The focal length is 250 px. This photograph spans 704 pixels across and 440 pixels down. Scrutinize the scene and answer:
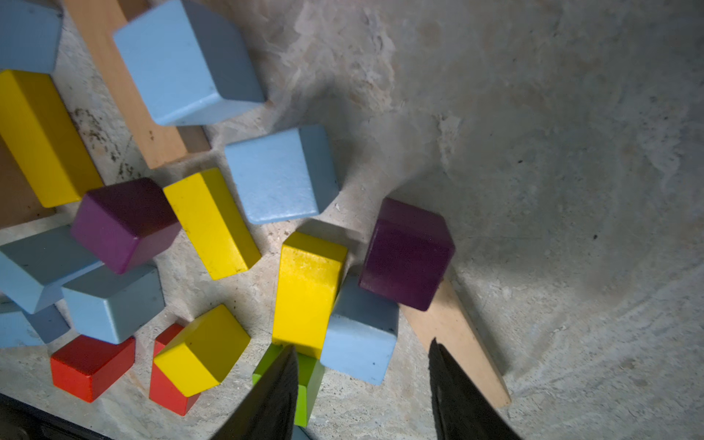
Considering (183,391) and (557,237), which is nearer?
(557,237)

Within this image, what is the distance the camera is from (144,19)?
0.263ft

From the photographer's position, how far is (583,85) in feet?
0.29

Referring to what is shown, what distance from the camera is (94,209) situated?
0.11 meters

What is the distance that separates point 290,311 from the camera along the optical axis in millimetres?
128

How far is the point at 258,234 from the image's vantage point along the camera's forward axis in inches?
5.25

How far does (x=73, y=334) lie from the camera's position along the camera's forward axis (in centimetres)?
19.3

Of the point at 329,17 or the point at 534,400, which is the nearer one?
the point at 329,17

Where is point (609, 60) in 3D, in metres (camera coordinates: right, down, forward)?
(0.087, -0.051, 0.085)

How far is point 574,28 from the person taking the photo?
8.4 centimetres

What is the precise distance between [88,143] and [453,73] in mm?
187

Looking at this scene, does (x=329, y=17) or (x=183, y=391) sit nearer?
(x=329, y=17)

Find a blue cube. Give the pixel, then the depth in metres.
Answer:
(358, 335), 0.106 metres

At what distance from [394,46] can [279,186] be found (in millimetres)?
66

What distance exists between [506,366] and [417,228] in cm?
10.1

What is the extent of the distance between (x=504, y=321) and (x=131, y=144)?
8.29 inches

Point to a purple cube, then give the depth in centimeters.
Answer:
(408, 253), 9.0 centimeters

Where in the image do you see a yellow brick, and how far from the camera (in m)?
(308, 289), 0.121 m

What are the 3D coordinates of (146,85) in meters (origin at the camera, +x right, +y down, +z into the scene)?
(-0.075, -0.043, 0.087)

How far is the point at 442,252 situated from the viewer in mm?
87
